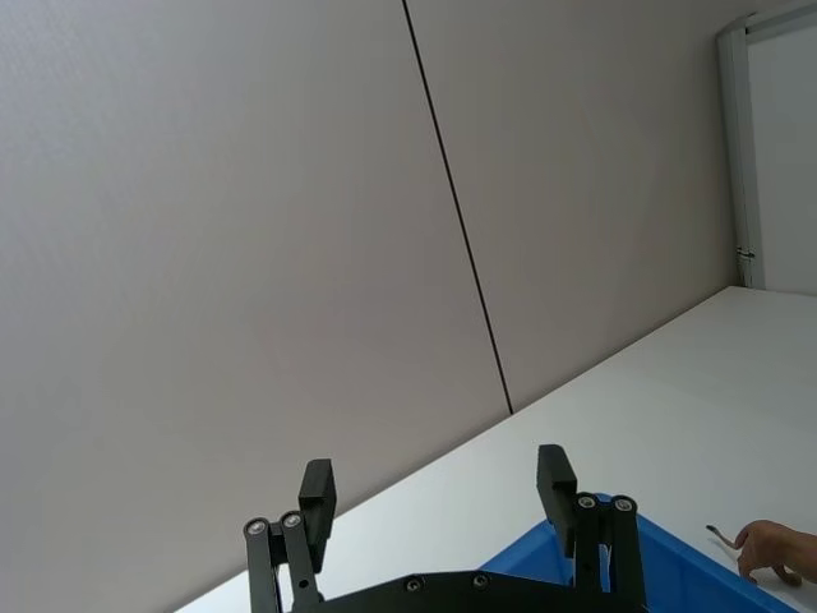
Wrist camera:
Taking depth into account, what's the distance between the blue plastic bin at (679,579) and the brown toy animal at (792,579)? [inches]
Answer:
3.9 in
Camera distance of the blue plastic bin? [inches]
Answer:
11.7 in
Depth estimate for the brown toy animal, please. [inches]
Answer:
13.0 in
